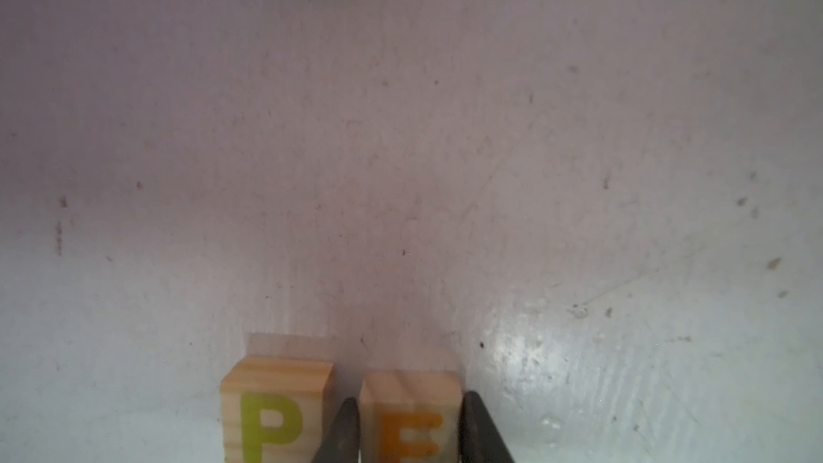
> Where is the block @ 409,403 relative to my fingertips, in my own frame (cm)?
right by 0.4; up by 1.1; back by 0.4
